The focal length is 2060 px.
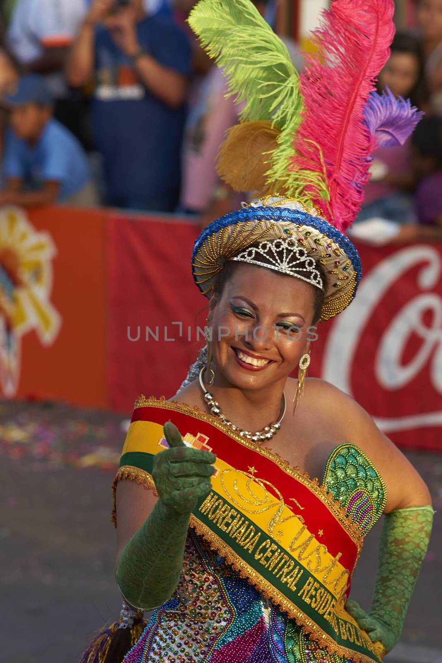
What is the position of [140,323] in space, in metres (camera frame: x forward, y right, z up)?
(15.27, -0.60, 0.06)

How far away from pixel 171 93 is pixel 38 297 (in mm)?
1986

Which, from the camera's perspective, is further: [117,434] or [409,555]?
[117,434]

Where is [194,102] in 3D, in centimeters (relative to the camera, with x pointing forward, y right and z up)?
(1519, -20, 169)

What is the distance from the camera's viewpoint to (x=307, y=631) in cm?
484

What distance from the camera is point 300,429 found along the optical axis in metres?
5.29

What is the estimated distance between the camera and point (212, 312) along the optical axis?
5.09m

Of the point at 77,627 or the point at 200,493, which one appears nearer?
the point at 200,493

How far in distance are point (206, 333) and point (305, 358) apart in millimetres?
253

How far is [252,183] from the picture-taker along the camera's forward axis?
5.75m

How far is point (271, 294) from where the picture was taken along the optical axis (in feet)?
16.0

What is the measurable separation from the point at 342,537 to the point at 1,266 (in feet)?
37.3

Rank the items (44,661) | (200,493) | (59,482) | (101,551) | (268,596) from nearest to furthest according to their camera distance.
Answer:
1. (200,493)
2. (268,596)
3. (44,661)
4. (101,551)
5. (59,482)

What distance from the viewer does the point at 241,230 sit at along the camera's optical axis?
4879 millimetres

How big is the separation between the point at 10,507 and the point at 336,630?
7.42 m

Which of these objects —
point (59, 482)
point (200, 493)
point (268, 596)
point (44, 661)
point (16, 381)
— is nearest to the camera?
point (200, 493)

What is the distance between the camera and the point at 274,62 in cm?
545

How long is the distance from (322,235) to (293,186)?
0.54m

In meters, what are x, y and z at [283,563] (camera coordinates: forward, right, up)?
(4.82, 0.15, -0.54)

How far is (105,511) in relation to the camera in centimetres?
1206

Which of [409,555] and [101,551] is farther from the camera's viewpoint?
[101,551]

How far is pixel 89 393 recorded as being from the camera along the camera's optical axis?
1587 centimetres

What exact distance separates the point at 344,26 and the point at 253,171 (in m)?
0.52
